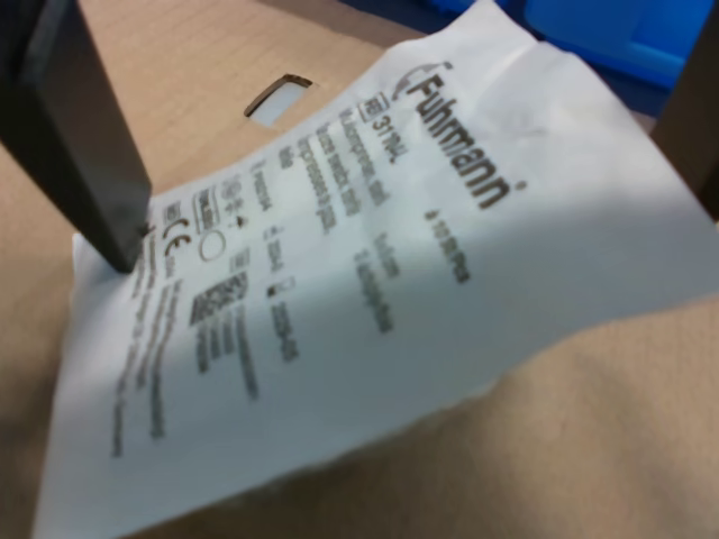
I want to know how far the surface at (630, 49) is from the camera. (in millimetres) 200
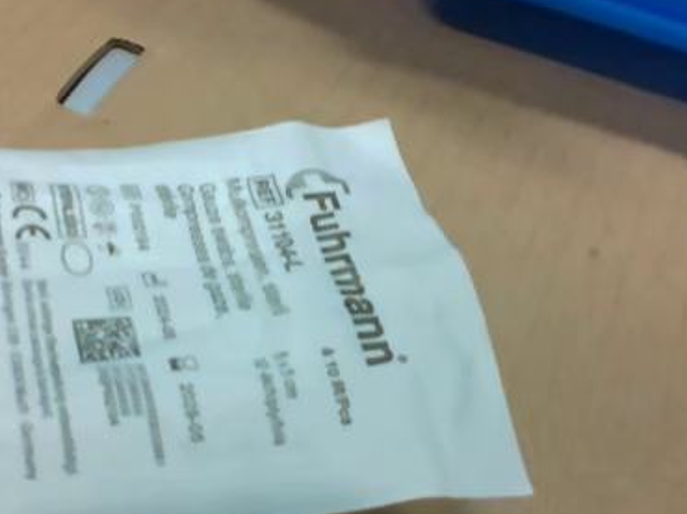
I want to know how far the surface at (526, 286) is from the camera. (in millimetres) 222
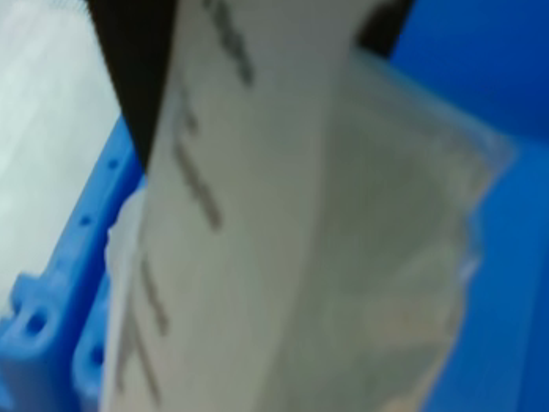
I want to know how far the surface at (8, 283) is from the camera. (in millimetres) 363
